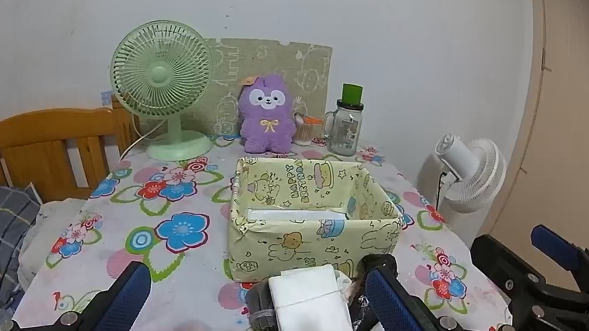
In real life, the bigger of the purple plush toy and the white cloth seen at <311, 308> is the purple plush toy.
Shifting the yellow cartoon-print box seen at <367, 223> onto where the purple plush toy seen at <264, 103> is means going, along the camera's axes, 3.9 in left, 10.0 in up and 14.6 in forward.
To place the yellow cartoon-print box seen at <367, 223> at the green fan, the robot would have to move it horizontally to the left in the image.
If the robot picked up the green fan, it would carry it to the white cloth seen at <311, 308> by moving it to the right in the frame.
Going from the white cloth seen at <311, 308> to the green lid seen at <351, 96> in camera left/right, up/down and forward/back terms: 7.5 in right, 13.6 in up and 15.1 in forward.
